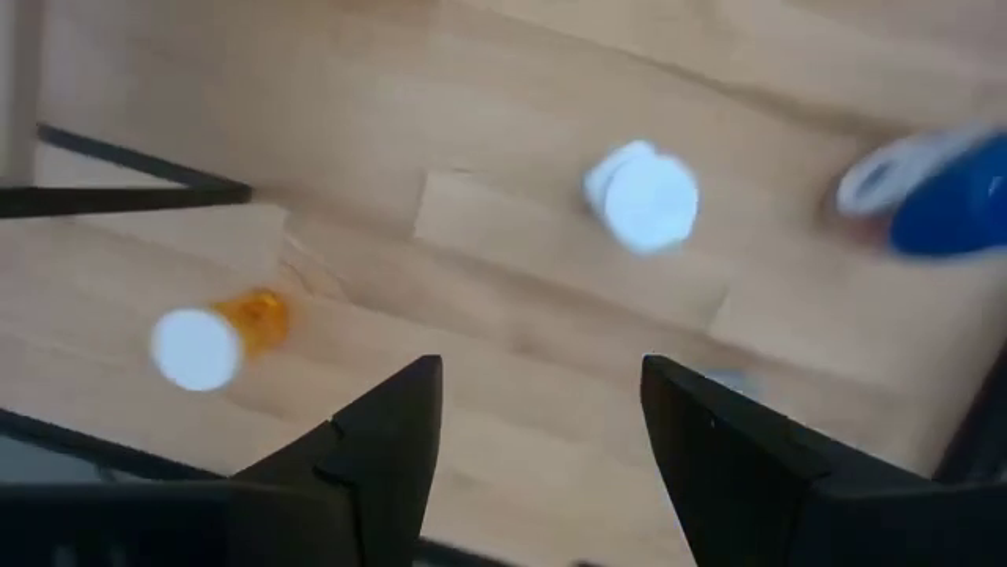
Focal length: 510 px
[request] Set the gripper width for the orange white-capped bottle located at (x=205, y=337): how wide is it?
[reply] approx. 4.0 cm
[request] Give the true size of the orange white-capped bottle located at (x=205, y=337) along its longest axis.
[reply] approx. 7.6 cm
